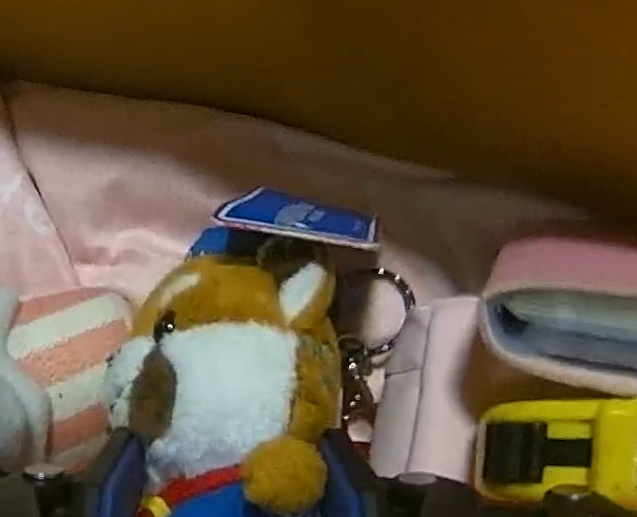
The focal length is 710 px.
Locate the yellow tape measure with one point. (592, 449)
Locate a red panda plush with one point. (217, 387)
